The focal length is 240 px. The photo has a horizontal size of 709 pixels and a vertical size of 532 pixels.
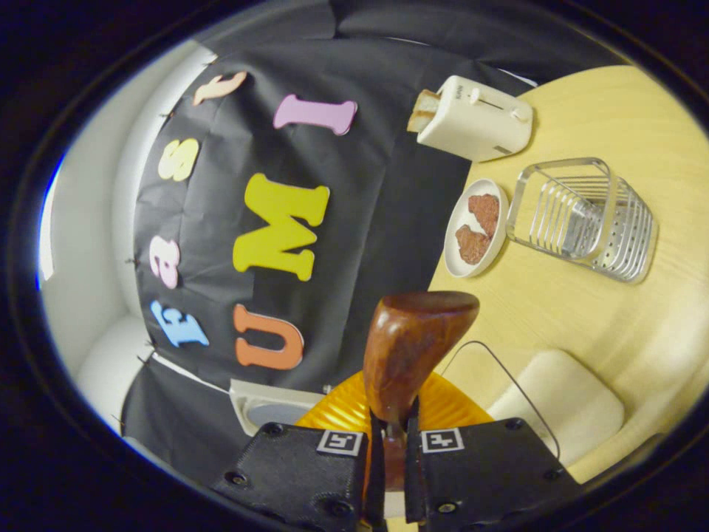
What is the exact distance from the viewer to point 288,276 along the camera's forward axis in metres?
0.820

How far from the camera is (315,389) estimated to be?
31.92 inches

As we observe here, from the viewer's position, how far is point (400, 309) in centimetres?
6.9

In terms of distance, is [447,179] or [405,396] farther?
[447,179]

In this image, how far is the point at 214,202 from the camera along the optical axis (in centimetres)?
76.5

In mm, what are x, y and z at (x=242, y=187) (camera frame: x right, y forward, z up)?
(-413, 751, 318)

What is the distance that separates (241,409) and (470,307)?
467mm

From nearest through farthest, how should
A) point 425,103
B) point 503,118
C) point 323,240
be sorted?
point 503,118, point 425,103, point 323,240

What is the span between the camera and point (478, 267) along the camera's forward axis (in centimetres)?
33.6

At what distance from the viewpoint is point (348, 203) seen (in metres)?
0.750

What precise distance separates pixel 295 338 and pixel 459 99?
915mm

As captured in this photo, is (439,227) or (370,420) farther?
(439,227)

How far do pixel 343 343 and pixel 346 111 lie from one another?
0.930 m

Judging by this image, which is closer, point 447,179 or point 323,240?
point 447,179

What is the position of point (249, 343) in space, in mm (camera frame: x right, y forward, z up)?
(-432, 844, -345)

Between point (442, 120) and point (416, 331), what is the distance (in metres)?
0.339

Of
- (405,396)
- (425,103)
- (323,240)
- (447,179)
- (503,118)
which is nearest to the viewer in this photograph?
(405,396)

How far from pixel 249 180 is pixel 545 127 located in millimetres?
856

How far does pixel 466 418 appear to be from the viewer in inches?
2.77

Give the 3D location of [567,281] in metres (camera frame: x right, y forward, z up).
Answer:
(0.216, 0.171, -0.018)

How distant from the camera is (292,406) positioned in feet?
1.142

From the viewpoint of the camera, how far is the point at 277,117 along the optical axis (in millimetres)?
667

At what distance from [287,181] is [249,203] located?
164 mm
